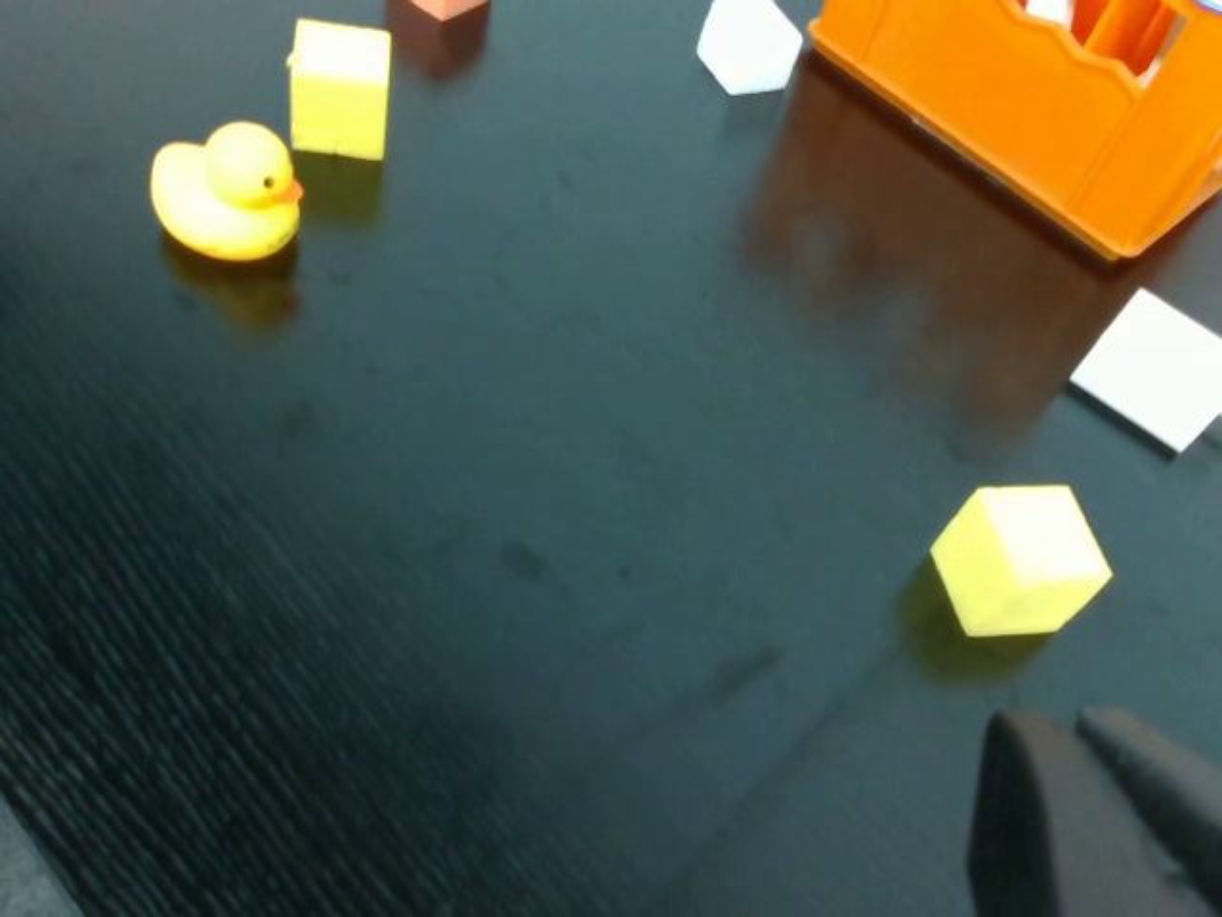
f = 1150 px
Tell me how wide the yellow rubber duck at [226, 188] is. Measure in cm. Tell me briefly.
Just about 4.8 cm.

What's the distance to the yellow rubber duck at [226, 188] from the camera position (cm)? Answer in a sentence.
I'd estimate 39.3 cm.

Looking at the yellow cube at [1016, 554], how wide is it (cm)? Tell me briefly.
5.0 cm

